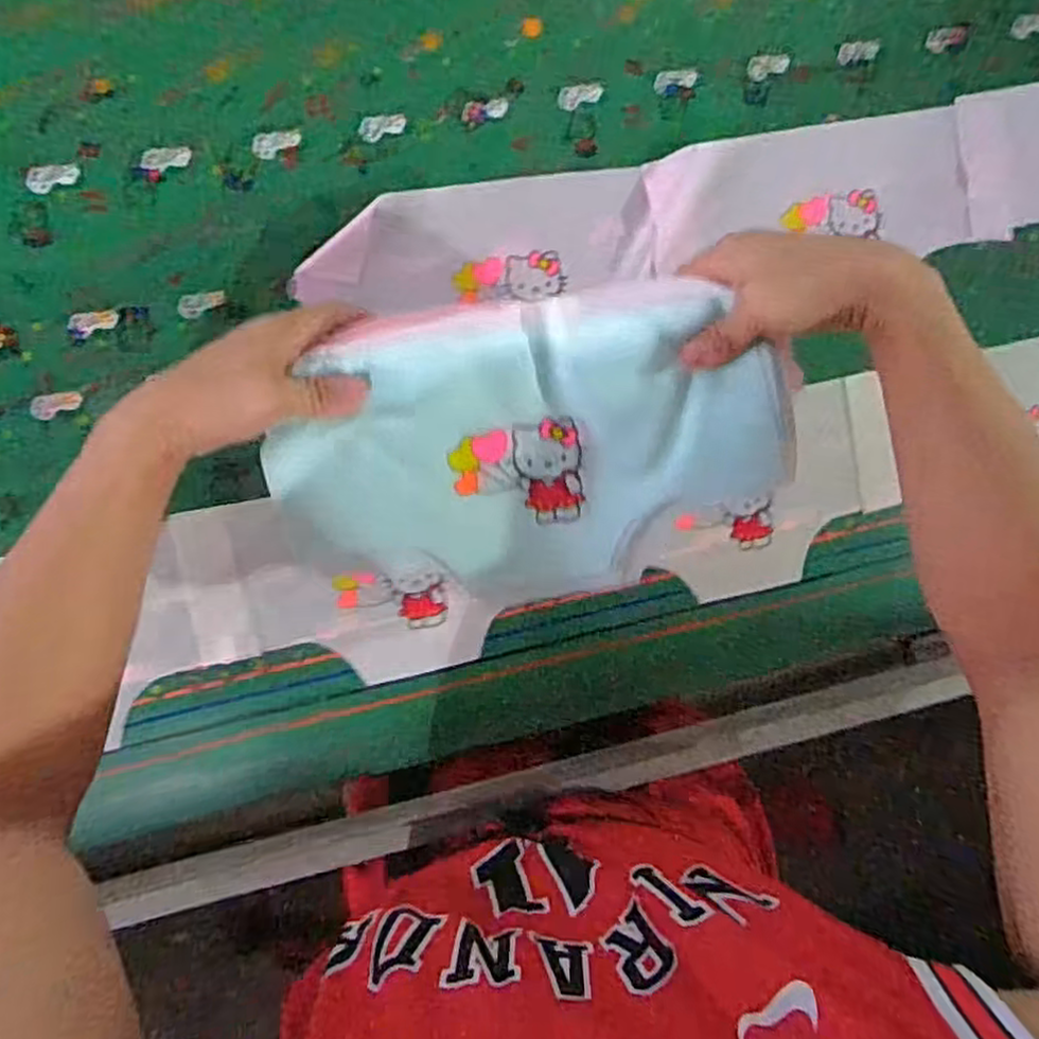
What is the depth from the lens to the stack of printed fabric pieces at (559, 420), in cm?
44.6
